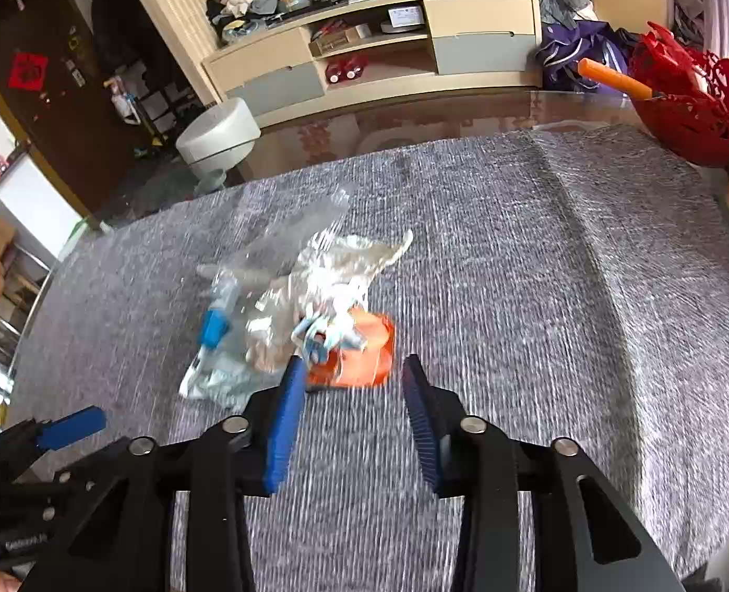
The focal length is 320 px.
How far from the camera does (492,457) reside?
64 millimetres

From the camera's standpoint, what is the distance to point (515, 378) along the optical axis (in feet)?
0.530

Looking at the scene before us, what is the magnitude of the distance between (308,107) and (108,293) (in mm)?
1313

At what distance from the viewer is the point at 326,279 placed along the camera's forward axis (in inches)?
7.43

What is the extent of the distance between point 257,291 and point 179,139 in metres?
1.237

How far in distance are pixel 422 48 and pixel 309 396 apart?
1.638m

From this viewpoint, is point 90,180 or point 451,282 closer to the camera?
point 451,282

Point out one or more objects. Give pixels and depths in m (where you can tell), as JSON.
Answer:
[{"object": "pale wooden cabinet", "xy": [378, 48]}, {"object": "red openwork basket", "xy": [691, 100]}, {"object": "orange wrapper", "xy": [360, 356], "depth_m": 0.161}]

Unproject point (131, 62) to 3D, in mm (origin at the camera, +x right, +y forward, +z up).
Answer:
(-1388, 1147, 1403)

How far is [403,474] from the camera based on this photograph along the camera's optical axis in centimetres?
15.0

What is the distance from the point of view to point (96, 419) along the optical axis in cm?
16.0

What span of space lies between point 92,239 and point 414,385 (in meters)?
0.632

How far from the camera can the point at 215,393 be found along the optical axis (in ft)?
0.623

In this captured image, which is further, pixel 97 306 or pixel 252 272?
pixel 97 306

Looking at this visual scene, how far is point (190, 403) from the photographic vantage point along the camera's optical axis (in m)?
0.202

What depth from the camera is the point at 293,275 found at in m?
0.200

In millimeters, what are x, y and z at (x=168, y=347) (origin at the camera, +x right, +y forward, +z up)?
(-167, 237, -45)

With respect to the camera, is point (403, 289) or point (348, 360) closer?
point (348, 360)
